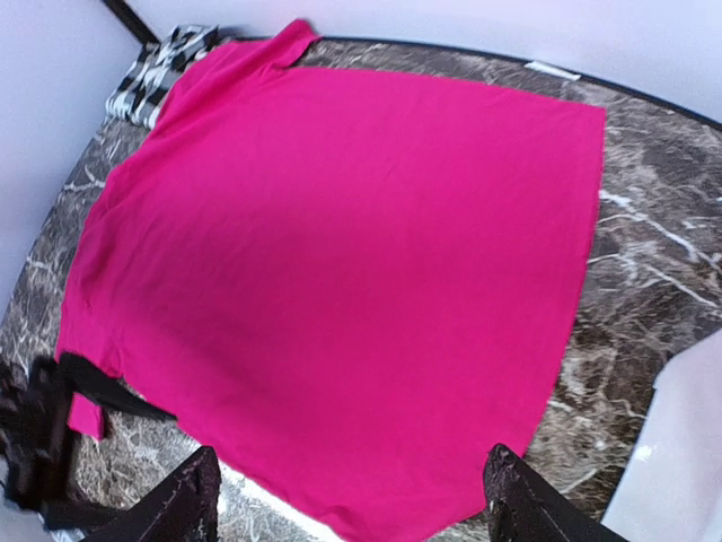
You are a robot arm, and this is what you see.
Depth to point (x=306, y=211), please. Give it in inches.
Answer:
15.3 inches
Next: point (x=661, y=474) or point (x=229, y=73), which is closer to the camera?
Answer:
point (x=661, y=474)
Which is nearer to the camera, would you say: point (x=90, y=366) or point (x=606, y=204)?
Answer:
point (x=90, y=366)
